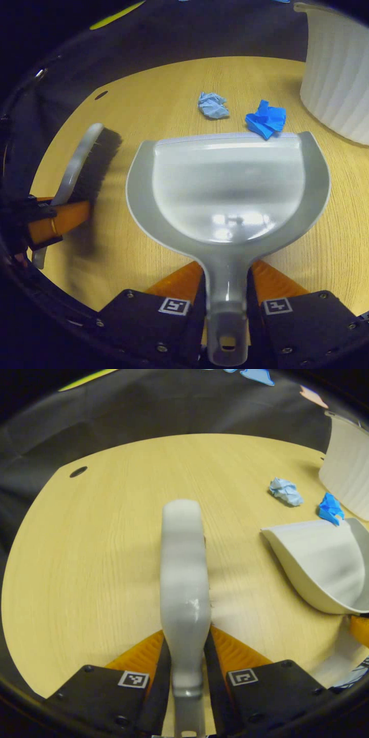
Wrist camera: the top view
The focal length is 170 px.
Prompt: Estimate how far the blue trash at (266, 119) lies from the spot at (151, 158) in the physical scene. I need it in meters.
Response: 0.156 meters

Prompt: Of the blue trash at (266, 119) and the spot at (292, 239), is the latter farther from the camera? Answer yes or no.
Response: no

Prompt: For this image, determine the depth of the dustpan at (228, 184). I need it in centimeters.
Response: 17.2 centimeters

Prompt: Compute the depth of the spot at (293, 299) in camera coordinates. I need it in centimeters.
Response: 5.1 centimeters

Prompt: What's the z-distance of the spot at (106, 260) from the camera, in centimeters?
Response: 18.2 centimeters

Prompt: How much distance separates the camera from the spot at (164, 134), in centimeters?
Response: 23.8 centimeters

